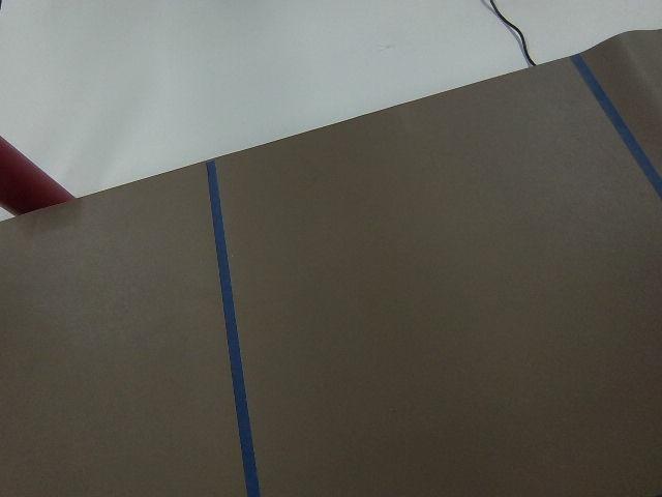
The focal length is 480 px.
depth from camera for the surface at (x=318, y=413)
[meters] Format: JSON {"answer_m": 0.39}
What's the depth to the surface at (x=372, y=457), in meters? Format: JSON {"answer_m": 0.37}
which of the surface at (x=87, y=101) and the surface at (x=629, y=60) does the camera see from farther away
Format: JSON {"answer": "surface at (x=87, y=101)"}
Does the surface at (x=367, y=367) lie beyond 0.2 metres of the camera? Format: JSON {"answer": true}
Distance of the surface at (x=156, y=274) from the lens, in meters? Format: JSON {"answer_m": 0.47}
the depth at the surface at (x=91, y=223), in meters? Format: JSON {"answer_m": 0.51}
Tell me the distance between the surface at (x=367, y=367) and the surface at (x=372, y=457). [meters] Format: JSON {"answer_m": 0.07}
